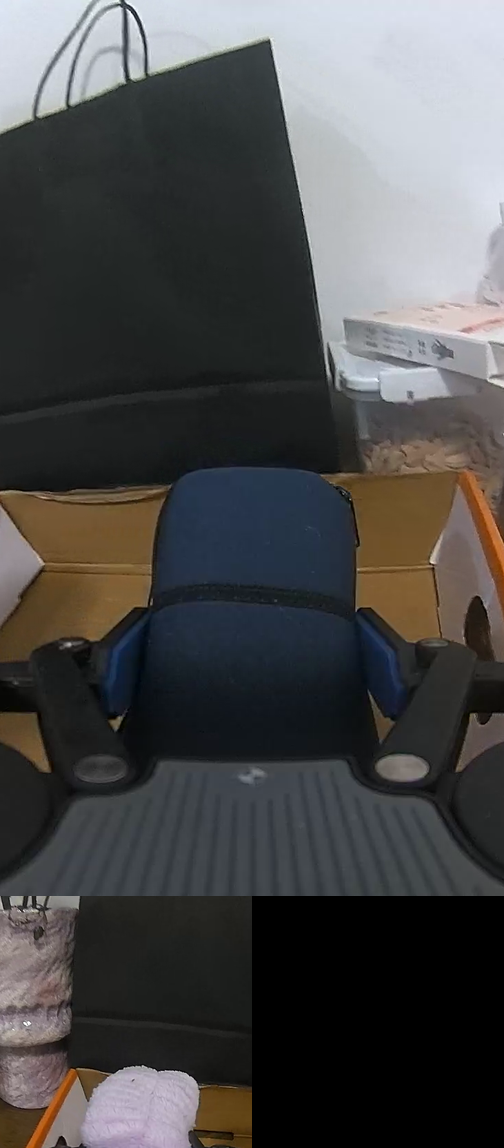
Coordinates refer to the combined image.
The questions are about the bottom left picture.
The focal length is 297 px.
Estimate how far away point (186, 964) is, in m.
0.28
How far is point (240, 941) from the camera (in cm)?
26.0
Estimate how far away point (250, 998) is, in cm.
28.3
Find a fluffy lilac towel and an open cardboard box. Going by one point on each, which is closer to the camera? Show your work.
Fluffy lilac towel: pixel (140, 1127), depth ≈ 11.5 cm
Open cardboard box: pixel (243, 1111), depth ≈ 32.2 cm
Depths: 11.5 < 32.2
Closer to the camera: fluffy lilac towel
